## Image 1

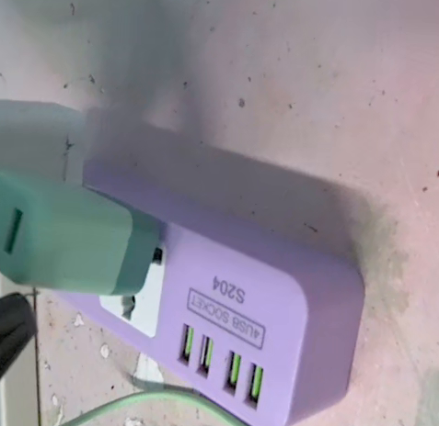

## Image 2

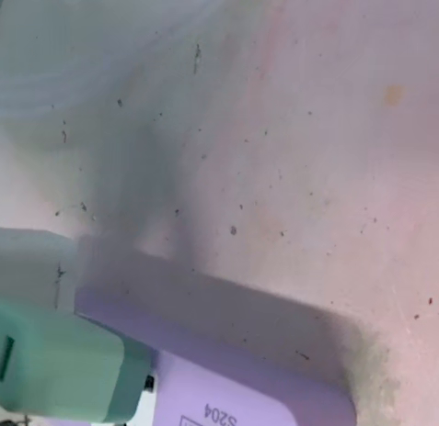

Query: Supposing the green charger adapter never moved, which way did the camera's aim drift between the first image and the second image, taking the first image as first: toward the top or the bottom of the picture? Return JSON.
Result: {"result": "the top"}
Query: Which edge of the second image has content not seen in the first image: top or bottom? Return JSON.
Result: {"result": "top"}
